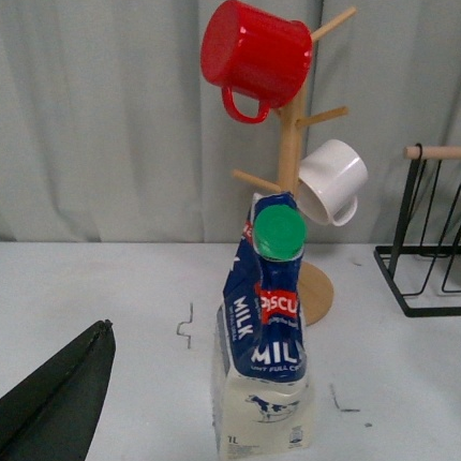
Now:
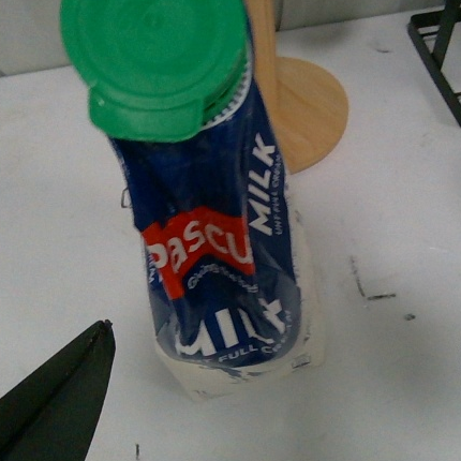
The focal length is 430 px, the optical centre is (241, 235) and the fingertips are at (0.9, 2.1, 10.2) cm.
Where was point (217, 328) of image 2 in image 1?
[272, 350]
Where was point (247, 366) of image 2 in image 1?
[279, 383]
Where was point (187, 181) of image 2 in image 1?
[278, 278]
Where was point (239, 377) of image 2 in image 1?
[265, 412]
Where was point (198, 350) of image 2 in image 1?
[263, 358]
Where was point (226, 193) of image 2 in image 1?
[291, 284]
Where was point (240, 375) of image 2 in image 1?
[267, 409]
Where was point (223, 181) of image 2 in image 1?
[290, 280]
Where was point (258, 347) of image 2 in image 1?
[288, 367]
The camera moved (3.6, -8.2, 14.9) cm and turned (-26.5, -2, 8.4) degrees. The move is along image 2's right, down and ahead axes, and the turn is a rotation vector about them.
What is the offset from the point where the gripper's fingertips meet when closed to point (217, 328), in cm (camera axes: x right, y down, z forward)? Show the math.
In image 1: (272, 350)
Lens distortion: small
Without the rotation = (272, 350) rotated by (26.5, 2, -8.4) degrees = (289, 141)
Shift in y = 141 - 328 = -187 px
Pixels from centre = 141 - 235 = -94 px
Depth = (focal length * move down - pixels from centre * move ahead) / shift = (430 * (-8.2) - (-94) * 14.9) / (-187) = (-3526 - (-1400.6)) / (-187) = -2125.4 / (-187) = 11.4 cm
Right of the camera = (x - centre x) * depth / focal length = (217 - 241) * 11.4 / 430 = -0.6 cm
Down from the camera = (y - centre y) * depth / focal length = (328 - 235) * 11.4 / 430 = 2.5 cm
From the fingertips = (right, down, depth) - fingertips = (-0.6, 2.5, 11.4) - (0.9, 2.1, 10.2) = (-1.5, 0.4, 1.2) cm
Is that point where the fingertips would close? maybe
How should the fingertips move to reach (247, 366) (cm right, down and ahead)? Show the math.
In image 1: (279, 383)
Lens distortion: small
Without the rotation = (279, 383) rotated by (26.5, 2, -8.4) degrees = (298, 171)
Shift in y = 171 - 366 = -195 px
Pixels from centre = 171 - 235 = -64 px
Depth = (focal length * move down - pixels from centre * move ahead) / shift = (430 * (-8.2) - (-64) * 14.9) / (-195) = (-3526 - (-953.6)) / (-195) = -2572.4 / (-195) = 13.2 cm
Right of the camera = (x - centre x) * depth / focal length = (247 - 241) * 13.2 / 430 = 0.2 cm
Down from the camera = (y - centre y) * depth / focal length = (366 - 235) * 13.2 / 430 = 4.0 cm
From the fingertips = (right, down, depth) - fingertips = (0.2, 4.0, 13.2) - (0.9, 2.1, 10.2) = (-0.7, 1.9, 3.0) cm
Is that point where the fingertips would close? no
